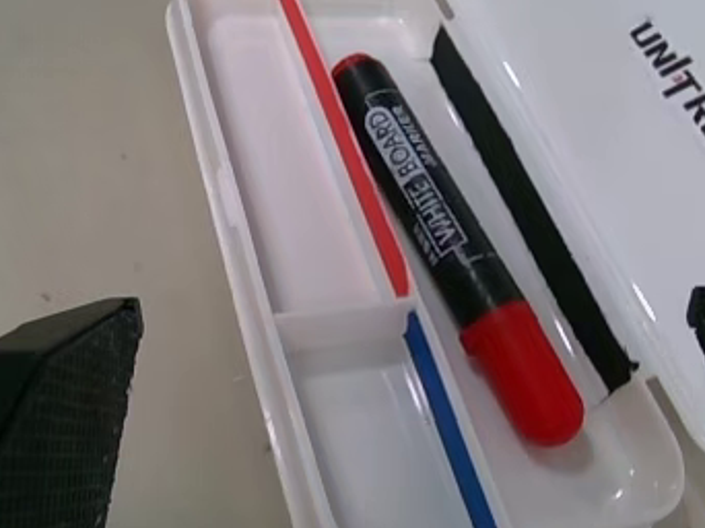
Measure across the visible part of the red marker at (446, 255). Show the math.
Physical span ≈ 1.6 cm
Opposite edges: (427, 267), (482, 234)
Span in pixels = √((482 − 427)² + (267 − 234)²) = 64 px
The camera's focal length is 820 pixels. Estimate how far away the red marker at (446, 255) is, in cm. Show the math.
Distance = focal length × physical span ÷ span in pixels = 820 × 1.6 ÷ 64 = 20.5 cm
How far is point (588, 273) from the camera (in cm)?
20.7
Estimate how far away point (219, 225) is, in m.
0.200
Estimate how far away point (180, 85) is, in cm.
23.2
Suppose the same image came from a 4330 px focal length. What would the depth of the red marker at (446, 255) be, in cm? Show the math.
Distance = focal length × physical span ÷ span in pixels = 4330 × 1.6 ÷ 64 = 108.2 cm
